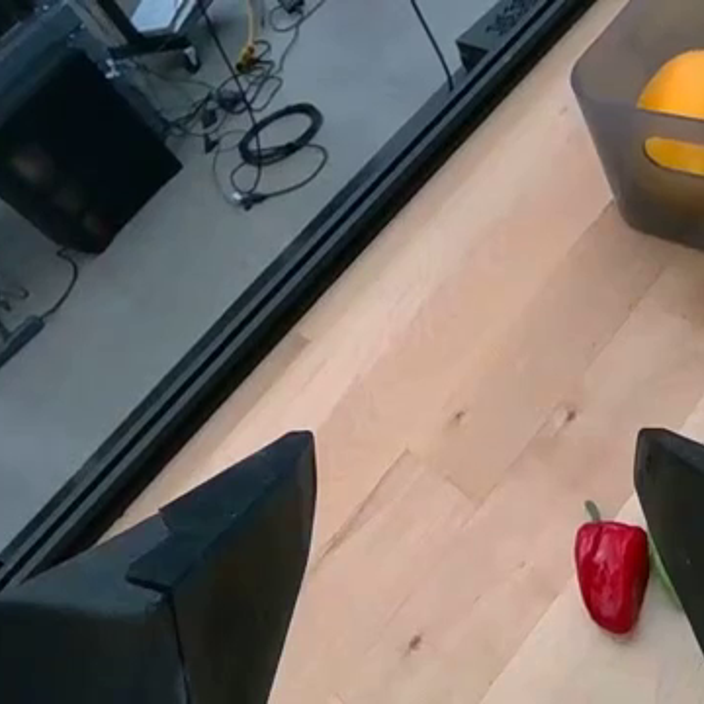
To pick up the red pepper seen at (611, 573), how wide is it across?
Approximately 25 millimeters.
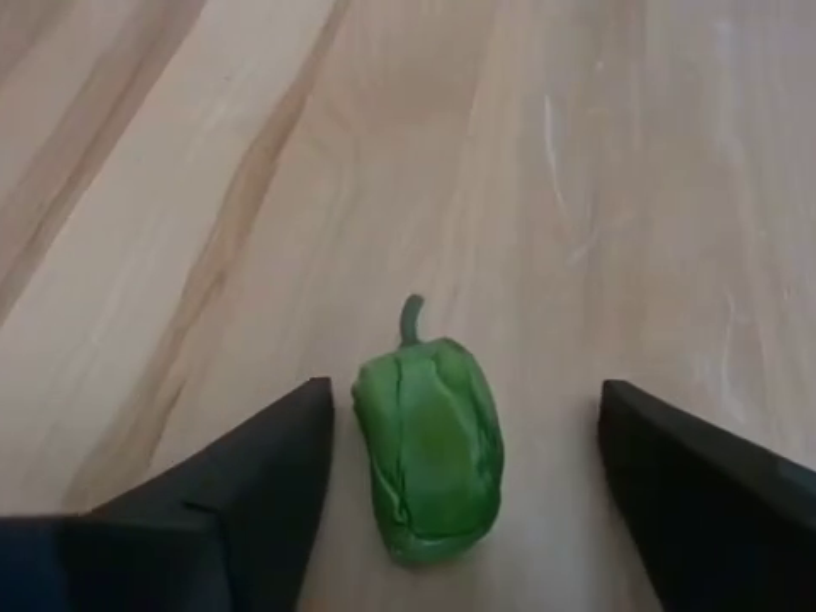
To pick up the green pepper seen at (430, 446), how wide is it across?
Approximately 22 millimeters.
